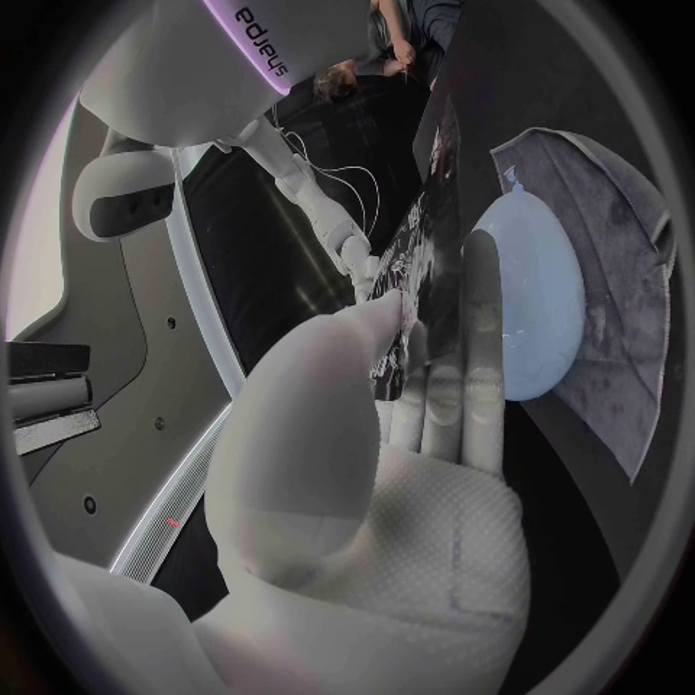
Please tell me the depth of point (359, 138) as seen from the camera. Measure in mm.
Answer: Approx. 1046 millimeters
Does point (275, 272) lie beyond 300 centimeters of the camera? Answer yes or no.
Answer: No
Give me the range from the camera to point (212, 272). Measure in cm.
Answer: Approx. 147.6 centimeters
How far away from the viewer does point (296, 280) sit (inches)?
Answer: Approx. 54.5 inches
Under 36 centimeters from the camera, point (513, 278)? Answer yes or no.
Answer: Yes
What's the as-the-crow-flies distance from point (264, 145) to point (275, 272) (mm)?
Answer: Approx. 1102 millimeters
